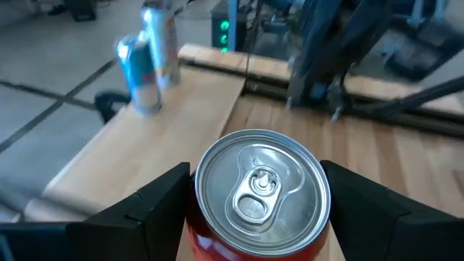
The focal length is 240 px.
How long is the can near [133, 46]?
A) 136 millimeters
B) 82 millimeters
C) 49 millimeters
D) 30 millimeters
A
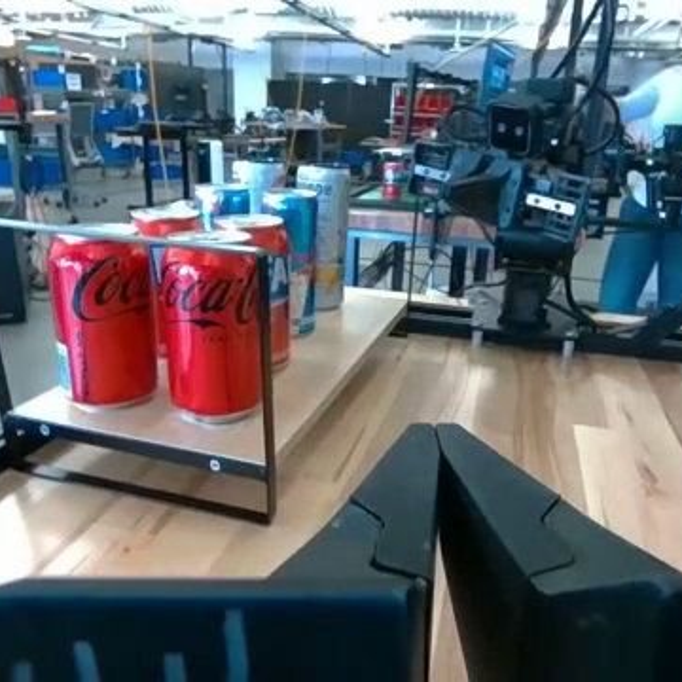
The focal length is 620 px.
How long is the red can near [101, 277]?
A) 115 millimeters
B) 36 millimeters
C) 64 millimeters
A
